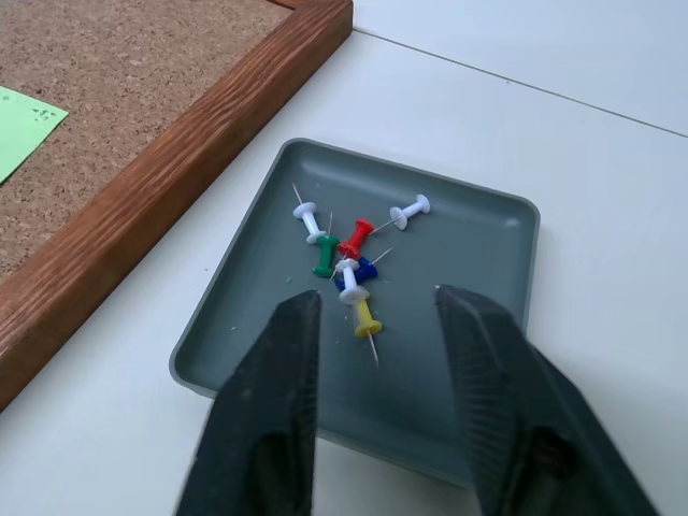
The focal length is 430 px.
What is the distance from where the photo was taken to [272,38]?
174mm

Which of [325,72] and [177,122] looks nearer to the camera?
[177,122]

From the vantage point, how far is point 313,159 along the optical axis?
0.159 meters

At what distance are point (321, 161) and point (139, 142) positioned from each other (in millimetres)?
65

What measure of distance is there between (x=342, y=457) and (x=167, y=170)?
0.340ft

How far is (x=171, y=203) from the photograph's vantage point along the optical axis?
0.458 ft

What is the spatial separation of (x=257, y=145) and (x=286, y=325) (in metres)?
0.106

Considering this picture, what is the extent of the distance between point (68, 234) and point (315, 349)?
9.4 centimetres

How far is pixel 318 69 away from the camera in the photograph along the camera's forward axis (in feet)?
0.615

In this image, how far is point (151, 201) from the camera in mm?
133

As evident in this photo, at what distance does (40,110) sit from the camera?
0.153 m

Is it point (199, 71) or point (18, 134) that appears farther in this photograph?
point (199, 71)

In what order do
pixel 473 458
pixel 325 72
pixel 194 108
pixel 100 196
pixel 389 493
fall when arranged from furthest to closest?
pixel 325 72, pixel 194 108, pixel 100 196, pixel 389 493, pixel 473 458

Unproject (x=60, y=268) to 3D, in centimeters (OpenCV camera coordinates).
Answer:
(-8.0, 0.2, 12.0)

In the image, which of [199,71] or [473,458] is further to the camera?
[199,71]

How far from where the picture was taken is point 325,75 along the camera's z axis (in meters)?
0.187

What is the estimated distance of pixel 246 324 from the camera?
130 mm

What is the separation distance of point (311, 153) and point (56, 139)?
0.090 metres

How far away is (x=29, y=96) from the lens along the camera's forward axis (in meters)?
0.156

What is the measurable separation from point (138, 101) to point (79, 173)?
0.037 meters

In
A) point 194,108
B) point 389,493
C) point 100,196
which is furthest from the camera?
point 194,108

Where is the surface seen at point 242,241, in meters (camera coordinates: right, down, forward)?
(-0.032, -0.006, 0.139)

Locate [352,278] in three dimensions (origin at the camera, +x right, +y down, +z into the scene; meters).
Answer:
(0.004, 0.006, 0.136)
